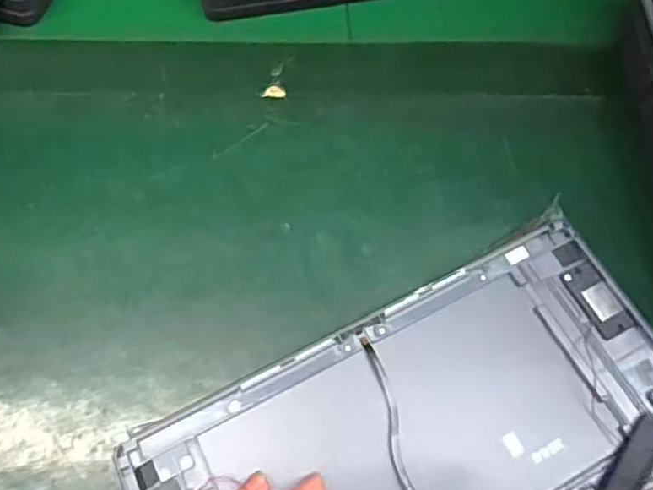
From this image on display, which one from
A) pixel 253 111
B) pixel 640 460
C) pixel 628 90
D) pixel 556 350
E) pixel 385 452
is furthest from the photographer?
pixel 628 90

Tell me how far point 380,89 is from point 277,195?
3.95 inches

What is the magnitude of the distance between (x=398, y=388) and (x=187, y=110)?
200 mm

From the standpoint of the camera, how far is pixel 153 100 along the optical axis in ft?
1.223

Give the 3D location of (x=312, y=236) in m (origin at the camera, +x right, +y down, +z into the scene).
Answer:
(-0.009, -0.006, 0.356)

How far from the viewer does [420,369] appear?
32.5 centimetres

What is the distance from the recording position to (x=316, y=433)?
30.9 centimetres

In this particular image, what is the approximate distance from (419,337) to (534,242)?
0.087m

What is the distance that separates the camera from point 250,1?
0.407 metres

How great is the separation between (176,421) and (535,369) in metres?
0.177

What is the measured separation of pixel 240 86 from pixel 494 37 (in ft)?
0.615

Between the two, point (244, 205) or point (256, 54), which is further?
point (256, 54)

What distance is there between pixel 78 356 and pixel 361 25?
28.1cm

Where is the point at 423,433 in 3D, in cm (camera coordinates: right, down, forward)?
(4.4, 8.7, 31.6)

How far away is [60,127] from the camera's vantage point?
0.359m

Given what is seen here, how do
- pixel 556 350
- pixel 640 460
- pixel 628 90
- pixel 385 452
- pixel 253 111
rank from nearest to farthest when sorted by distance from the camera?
pixel 640 460 → pixel 385 452 → pixel 556 350 → pixel 253 111 → pixel 628 90

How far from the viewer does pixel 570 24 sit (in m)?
0.445

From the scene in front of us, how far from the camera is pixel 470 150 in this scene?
39.2 centimetres

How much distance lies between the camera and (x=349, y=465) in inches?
12.03

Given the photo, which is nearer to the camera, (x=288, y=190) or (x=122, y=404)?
(x=122, y=404)

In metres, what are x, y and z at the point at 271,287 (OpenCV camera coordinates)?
(-0.031, 0.022, 0.342)

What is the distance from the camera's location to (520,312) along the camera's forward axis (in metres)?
0.344

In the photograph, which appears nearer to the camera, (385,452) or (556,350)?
(385,452)
